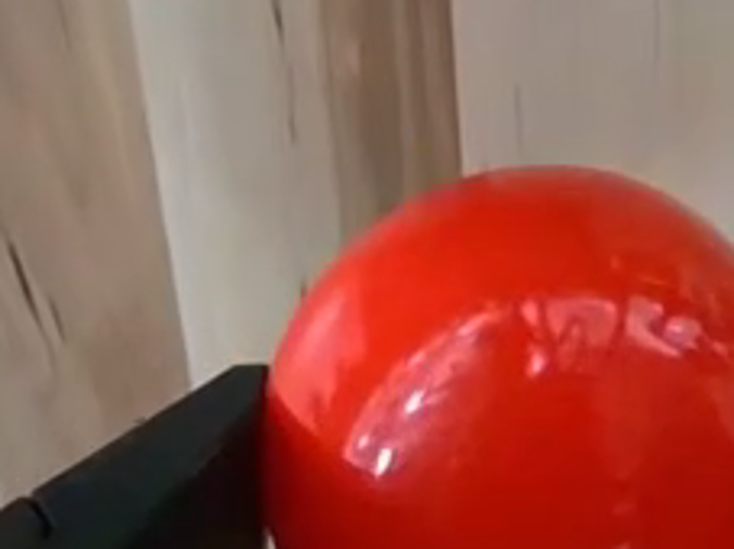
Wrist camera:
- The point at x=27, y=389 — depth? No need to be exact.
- 17 cm.
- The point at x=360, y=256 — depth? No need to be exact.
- 10 cm.
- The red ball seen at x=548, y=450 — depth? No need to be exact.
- 9 cm.
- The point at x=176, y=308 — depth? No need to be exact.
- 16 cm.
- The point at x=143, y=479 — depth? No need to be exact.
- 8 cm.
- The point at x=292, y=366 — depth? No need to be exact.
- 10 cm.
